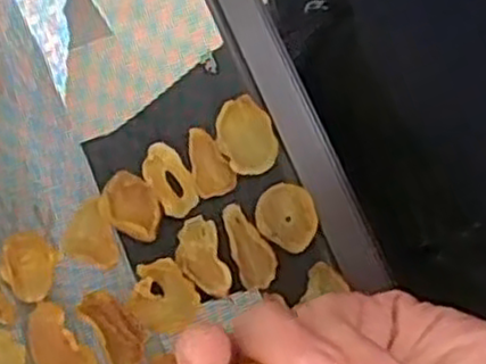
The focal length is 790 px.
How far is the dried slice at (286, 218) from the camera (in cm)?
32.1
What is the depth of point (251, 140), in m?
0.329
